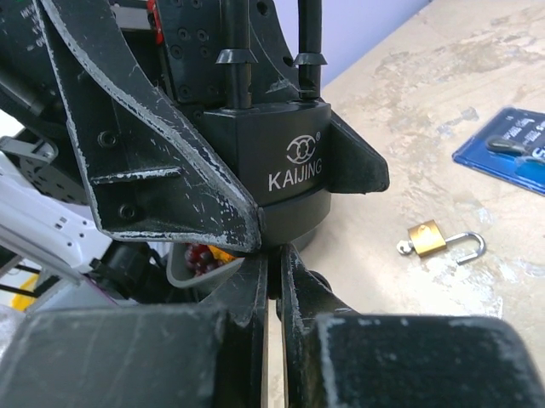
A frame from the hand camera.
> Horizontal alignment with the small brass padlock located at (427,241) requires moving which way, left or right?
Right, that's it.
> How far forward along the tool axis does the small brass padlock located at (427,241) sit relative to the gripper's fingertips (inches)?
That'd be 4.9 inches.
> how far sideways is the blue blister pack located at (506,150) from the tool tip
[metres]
Should be 0.263 metres right.
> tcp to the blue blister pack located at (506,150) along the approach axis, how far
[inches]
Something like 8.5 inches.
